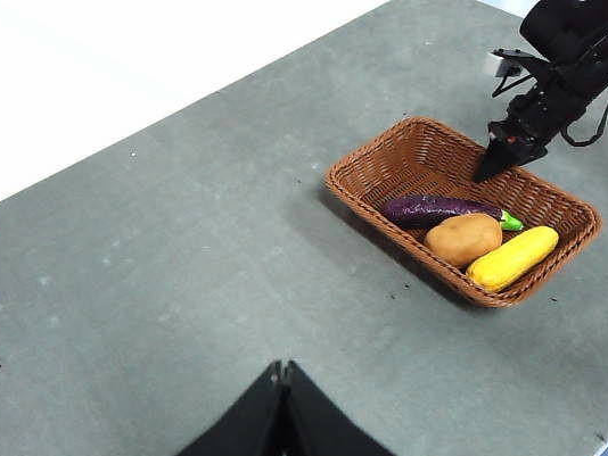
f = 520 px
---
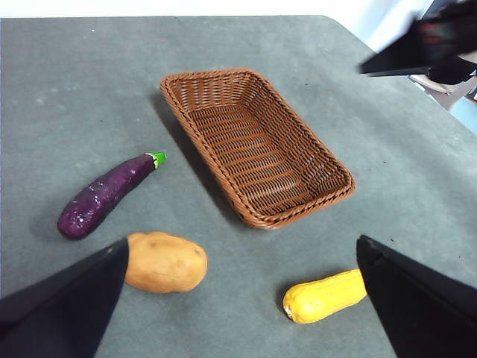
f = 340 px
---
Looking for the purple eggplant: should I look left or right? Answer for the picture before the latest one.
Right
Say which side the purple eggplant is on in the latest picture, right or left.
Left
